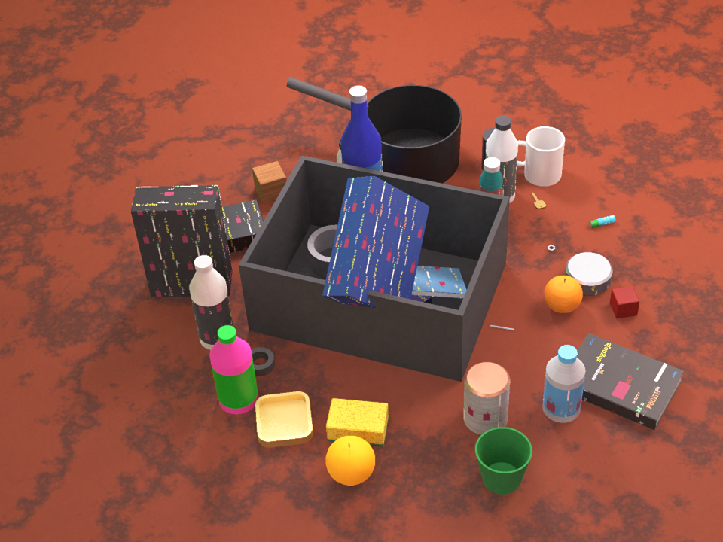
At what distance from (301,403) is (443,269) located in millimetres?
386

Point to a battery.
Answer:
[602, 221]

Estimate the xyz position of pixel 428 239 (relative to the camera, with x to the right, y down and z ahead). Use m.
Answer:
(0.127, -0.060, 2.411)

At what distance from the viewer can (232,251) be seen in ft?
8.045

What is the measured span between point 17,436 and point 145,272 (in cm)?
37.5

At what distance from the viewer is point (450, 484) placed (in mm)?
2061

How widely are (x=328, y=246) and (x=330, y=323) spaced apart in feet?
0.873

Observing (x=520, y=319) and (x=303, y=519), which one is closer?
(x=303, y=519)

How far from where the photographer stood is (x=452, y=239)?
2.391 metres

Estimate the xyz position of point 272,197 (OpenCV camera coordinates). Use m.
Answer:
(-0.178, -0.146, 2.543)

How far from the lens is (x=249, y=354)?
211.1cm

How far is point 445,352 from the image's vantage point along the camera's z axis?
7.111 ft

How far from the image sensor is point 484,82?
2791 mm

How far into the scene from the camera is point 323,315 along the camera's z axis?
2207 mm

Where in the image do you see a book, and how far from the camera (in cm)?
(626, 381), 216.0 cm

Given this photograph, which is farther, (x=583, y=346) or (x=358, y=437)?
(x=583, y=346)

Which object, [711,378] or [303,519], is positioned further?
[711,378]

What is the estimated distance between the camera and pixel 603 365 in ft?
7.172

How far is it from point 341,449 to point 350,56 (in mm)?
1143
